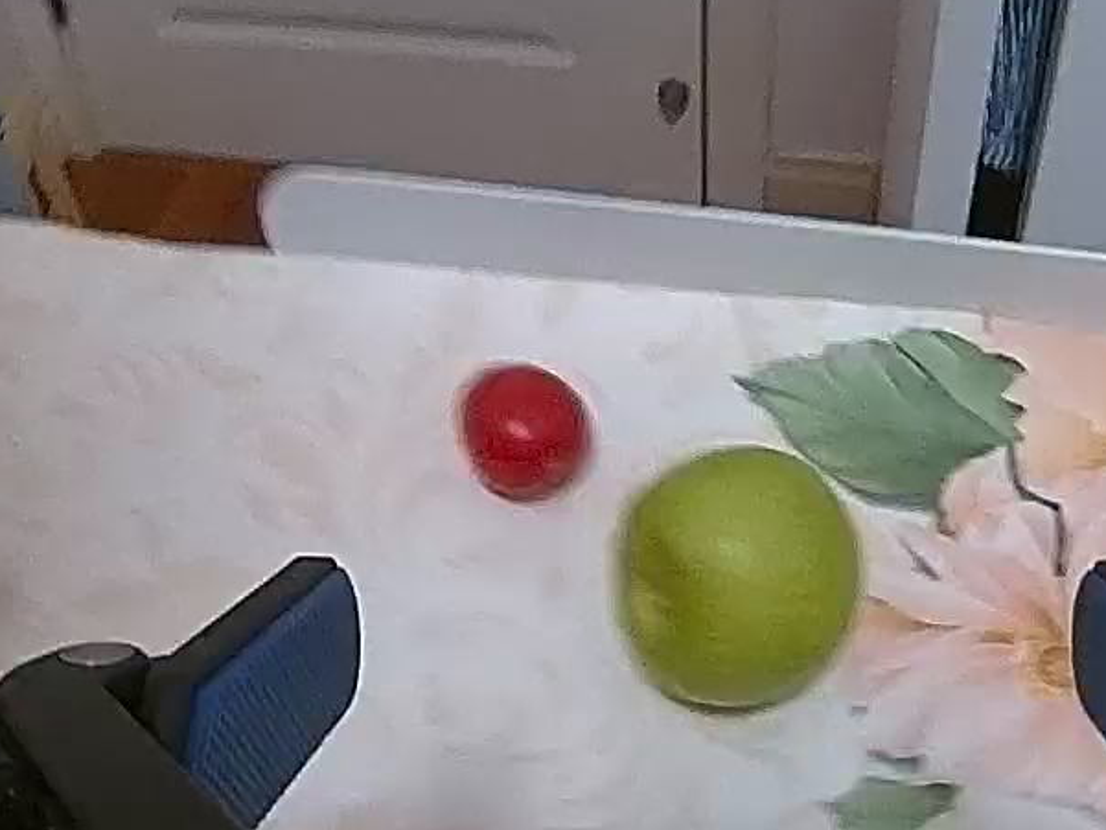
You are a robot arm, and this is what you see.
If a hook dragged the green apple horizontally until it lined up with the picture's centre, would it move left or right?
left
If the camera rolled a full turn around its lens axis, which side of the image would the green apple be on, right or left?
right
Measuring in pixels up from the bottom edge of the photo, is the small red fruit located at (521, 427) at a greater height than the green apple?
yes
